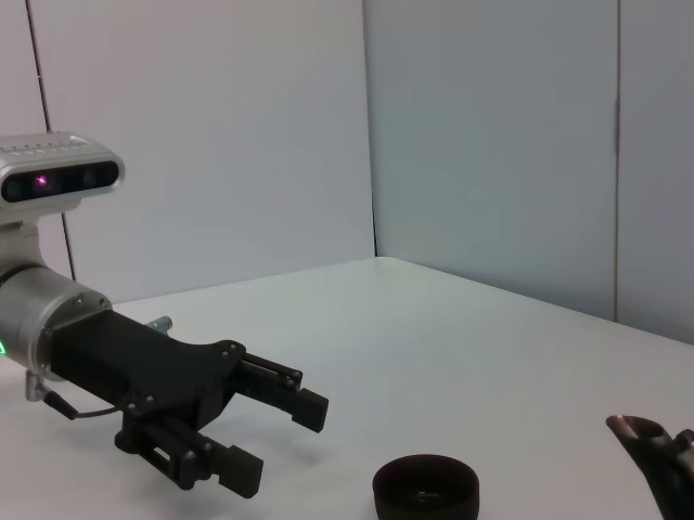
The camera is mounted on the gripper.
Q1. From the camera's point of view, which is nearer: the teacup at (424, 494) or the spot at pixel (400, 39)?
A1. the teacup at (424, 494)

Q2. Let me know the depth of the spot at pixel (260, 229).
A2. 0.878 meters

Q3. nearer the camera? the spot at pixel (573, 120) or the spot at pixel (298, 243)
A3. the spot at pixel (573, 120)

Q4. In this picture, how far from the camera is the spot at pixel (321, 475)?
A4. 0.389 meters

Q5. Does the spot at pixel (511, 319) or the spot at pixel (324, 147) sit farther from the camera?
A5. the spot at pixel (324, 147)

